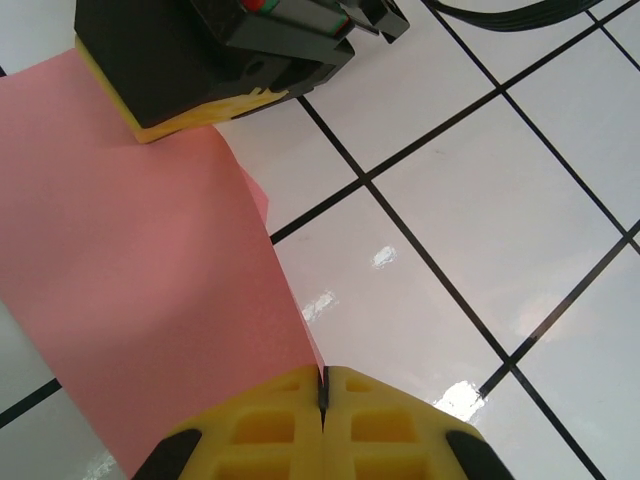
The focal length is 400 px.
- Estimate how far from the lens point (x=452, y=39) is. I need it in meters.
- Approx. 0.214 m
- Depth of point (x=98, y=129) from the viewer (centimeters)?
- Approx. 15.7 cm
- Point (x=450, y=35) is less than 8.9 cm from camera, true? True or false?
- False
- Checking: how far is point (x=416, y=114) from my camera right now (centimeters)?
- Approx. 19.4 cm
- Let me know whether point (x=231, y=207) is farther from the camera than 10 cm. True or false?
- True
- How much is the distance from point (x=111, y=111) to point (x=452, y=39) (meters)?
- Approx. 0.177 m
